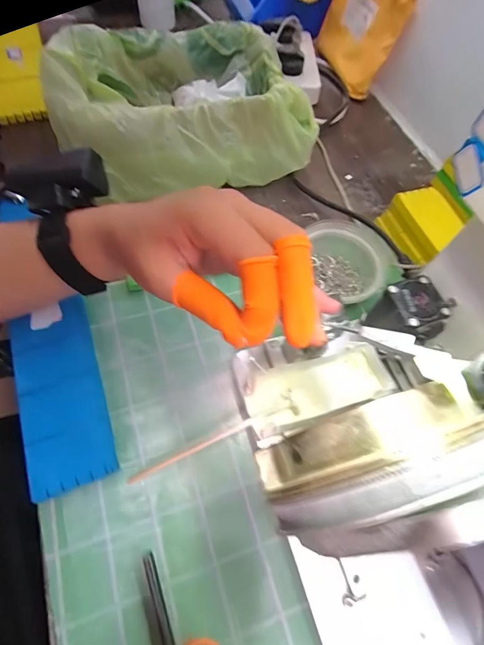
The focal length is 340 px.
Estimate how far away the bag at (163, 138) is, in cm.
43.0
